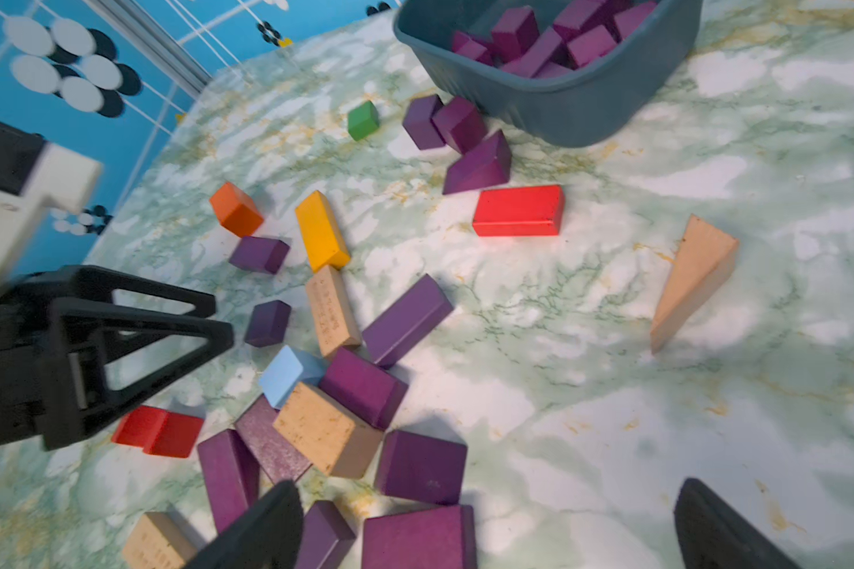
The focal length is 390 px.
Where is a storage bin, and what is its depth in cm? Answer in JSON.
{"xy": [580, 105], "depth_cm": 24.0}
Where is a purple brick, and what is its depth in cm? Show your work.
Location: (420, 466)
Opposite edges: (379, 460), (463, 477)
Apparent span = sqrt((463 - 379)^2 + (477 - 460)^2) = 86 px
True span ≈ 4.5 cm
Distance from the camera = focal length * true span / apparent span = 390 * 4.5 / 86 = 20.4 cm
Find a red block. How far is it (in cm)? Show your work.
Location: (517, 211)
Opposite edges: (475, 211), (563, 210)
Apparent span = sqrt((563 - 475)^2 + (211 - 210)^2) = 88 px
True span ≈ 6.1 cm
Distance from the camera = focal length * true span / apparent span = 390 * 6.1 / 88 = 27.0 cm
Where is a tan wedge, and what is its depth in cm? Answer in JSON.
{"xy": [692, 277], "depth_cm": 18.2}
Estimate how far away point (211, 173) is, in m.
0.496
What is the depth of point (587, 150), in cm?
27.9
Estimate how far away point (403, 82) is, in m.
0.414
